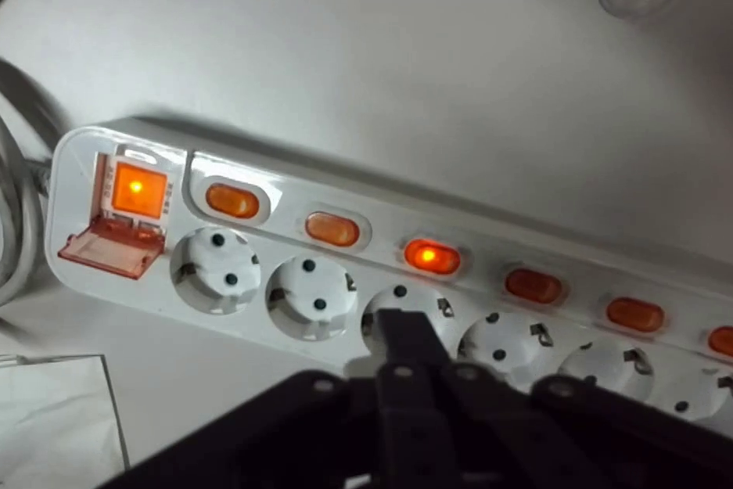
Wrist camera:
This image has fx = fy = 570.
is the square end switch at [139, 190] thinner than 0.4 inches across Nope
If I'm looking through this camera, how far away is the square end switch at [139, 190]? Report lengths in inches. Approximately 9.4 inches
